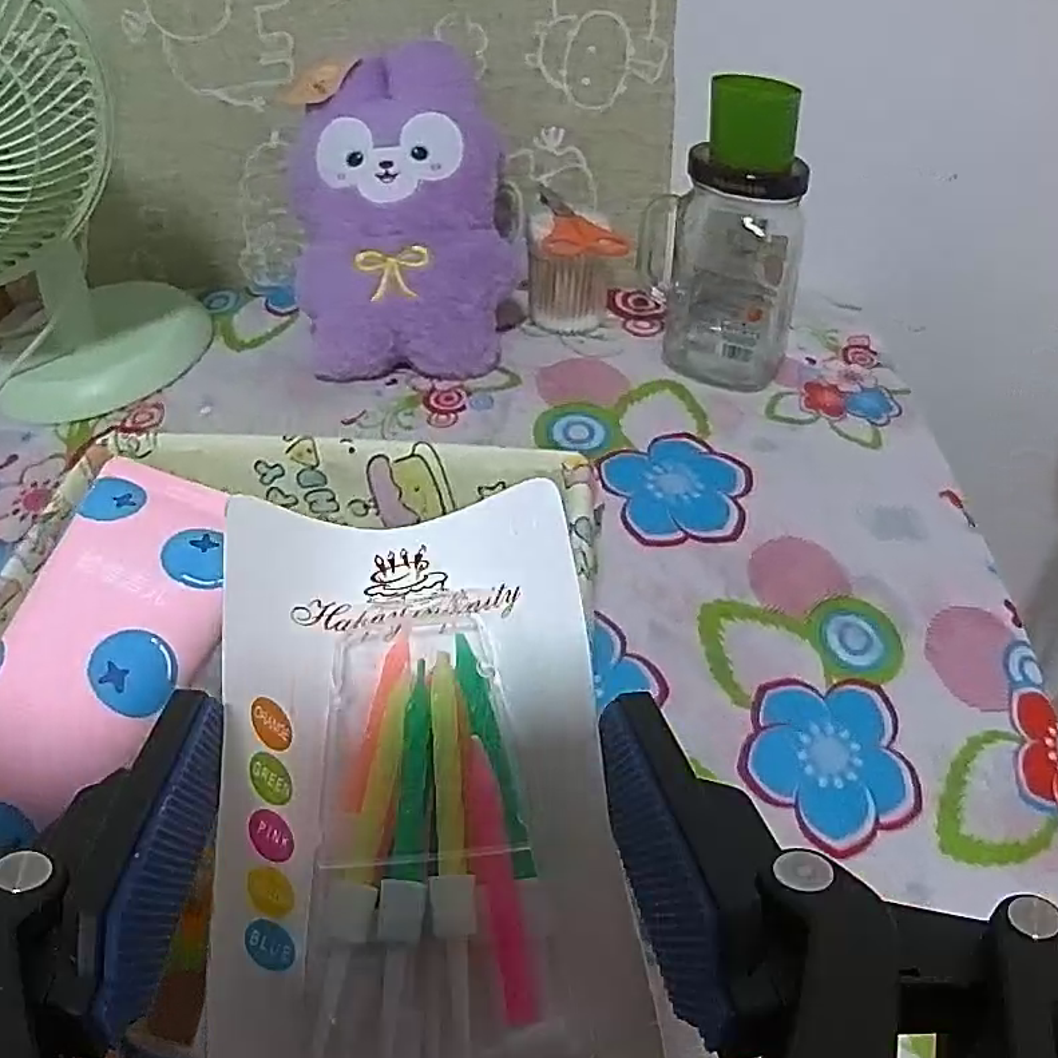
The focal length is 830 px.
Someone says the pink tube at (111, 644) is nearer to the camera than the purple plush at (399, 216). Are they right?
yes
If I poke the left side of the pink tube at (111, 644), as seen in the image, does it move closer to the purple plush at (399, 216)?
yes
Picture this frame reflected across its vertical center line. On which side of the purple plush at (399, 216), left or right, does the pink tube at (111, 644) land?
right
If the image is covered over from the top downward, is the purple plush at (399, 216) hidden before the pink tube at (111, 644)?
yes
